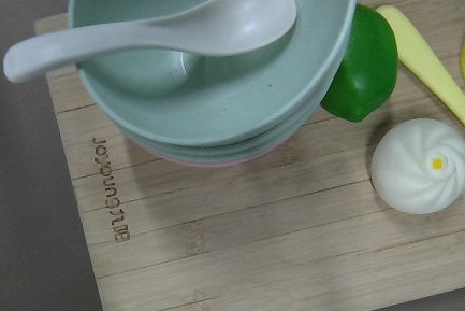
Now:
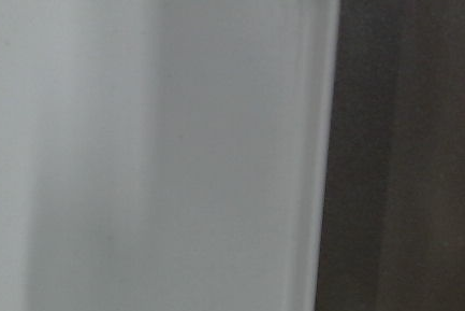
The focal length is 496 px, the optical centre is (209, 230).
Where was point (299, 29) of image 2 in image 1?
out of view
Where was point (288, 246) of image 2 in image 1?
out of view
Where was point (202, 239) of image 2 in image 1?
out of view
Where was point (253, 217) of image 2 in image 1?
out of view
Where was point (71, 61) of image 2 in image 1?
out of view
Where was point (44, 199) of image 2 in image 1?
out of view
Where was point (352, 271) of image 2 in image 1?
out of view
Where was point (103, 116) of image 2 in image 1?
out of view
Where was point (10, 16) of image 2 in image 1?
out of view
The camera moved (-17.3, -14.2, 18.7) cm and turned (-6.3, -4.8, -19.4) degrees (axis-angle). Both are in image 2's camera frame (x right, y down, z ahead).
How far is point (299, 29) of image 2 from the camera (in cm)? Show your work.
In image 1: out of view, so can't triangulate
Depth ≈ 15.2 cm
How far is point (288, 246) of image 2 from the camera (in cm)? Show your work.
In image 1: out of view, so can't triangulate
Depth ≈ 15.9 cm
